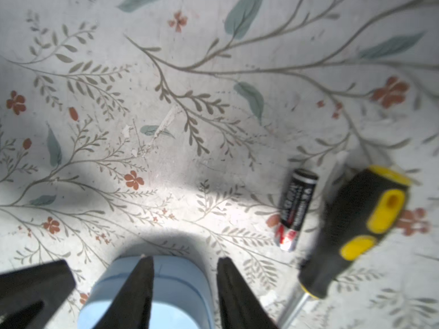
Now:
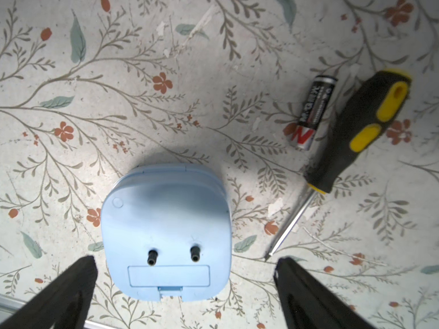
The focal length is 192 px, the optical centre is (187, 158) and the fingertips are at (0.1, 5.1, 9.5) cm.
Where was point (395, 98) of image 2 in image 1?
[390, 208]
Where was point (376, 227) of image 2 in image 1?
[397, 326]
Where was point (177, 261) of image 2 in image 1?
out of view
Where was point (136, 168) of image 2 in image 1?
[118, 260]
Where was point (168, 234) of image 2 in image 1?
out of view
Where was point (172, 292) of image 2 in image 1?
out of view
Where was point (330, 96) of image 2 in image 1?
[313, 192]
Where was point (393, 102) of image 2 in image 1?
[387, 212]
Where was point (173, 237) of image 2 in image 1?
out of view
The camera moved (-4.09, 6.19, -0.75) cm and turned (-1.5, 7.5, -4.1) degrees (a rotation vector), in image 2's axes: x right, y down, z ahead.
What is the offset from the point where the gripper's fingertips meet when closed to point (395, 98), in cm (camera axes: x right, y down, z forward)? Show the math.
Match in image 1: (390, 208)
Lens distortion: small
Corrected for the turn = (390, 208) rotated by (1.5, -7.5, 4.1) degrees = (339, 209)
Shift in y = 209 − 98 = 111 px
Pixels from centre = 209 − 158 = 51 px
Depth = (focal length × move down − pixels from centre × move ahead) / shift = (192 × 6.19 − 51 × (-0.75)) / 111 = (1188.48 − (-38.25)) / 111 = 1226.73 / 111 = 11.1 cm
Right of the camera ≈ 12.1 cm
Down from the camera ≈ -3.2 cm
Offset = (right, down, depth) − fingertips = (12.1, -3.2, 11.1) − (0.1, 5.1, 9.5) = (12.0, -8.3, 1.6) cm
Between the fingers? no
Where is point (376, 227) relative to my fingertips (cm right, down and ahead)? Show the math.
Match in image 1: (397, 326)
Lens distortion: small
Corrected for the turn = (397, 326) rotated by (1.5, -7.5, 4.1) degrees = (335, 311)
Shift in y = 311 − 227 = 84 px
Pixels from centre = 311 − 158 = 153 px
Depth = (focal length × move down − pixels from centre × move ahead) / shift = (192 × 6.19 − 153 × (-0.75)) / 84 = (1188.48 − (-114.75)) / 84 = 1303.23 / 84 = 15.5 cm
Right of the camera ≈ 15.4 cm
Down from the camera ≈ 5.2 cm
Offset = (right, down, depth) − fingertips = (15.4, 5.2, 15.5) − (0.1, 5.1, 9.5) = (15.3, 0.1, 6.0) cm
Between the fingers? no
